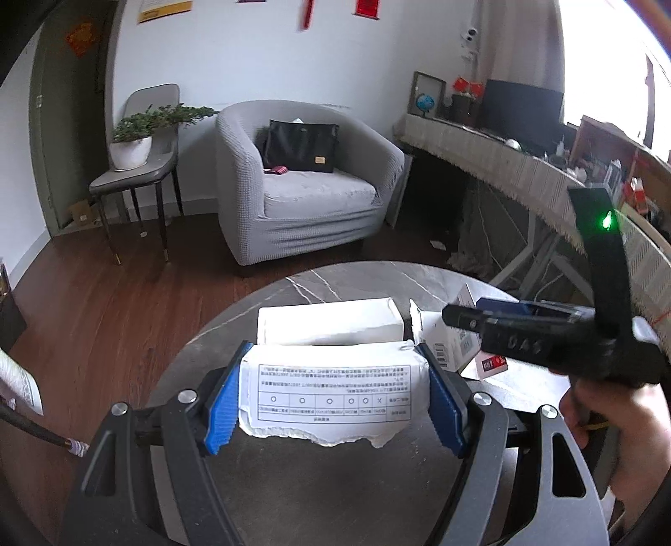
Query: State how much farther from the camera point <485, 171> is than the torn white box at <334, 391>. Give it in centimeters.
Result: 74.1
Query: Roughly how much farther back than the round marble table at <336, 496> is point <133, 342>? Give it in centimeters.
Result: 56.2
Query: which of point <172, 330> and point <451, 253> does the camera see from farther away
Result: point <451, 253>
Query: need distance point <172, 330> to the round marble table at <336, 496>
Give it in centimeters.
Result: 84.9
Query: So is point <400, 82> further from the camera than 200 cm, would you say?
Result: Nope
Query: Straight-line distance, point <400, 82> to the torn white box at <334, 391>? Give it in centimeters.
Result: 164.0
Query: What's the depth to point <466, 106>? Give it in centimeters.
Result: 114.2
